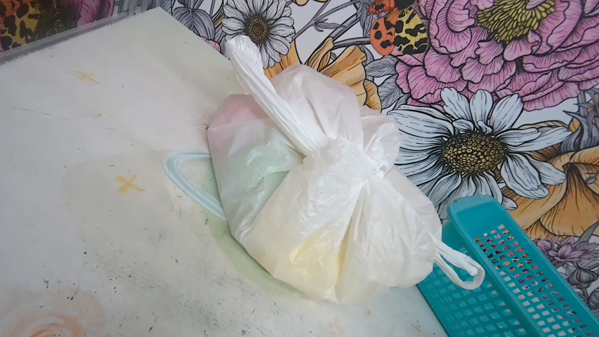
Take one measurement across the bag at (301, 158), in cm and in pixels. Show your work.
Real size: about 26.8 cm
Endpoints: (230, 39), (380, 289)
Size in the image = sqrt((380 - 230)^2 + (289 - 39)^2) = 292 px
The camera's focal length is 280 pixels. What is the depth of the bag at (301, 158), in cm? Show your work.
Depth = focal length * real size / size in the image = 280 * 26.8 / 292 = 25.7 cm
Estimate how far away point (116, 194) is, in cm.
25.2
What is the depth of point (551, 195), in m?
0.543
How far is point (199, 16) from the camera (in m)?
0.509
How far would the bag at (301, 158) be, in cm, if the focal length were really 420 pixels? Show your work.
Depth = focal length * real size / size in the image = 420 * 26.8 / 292 = 38.5 cm
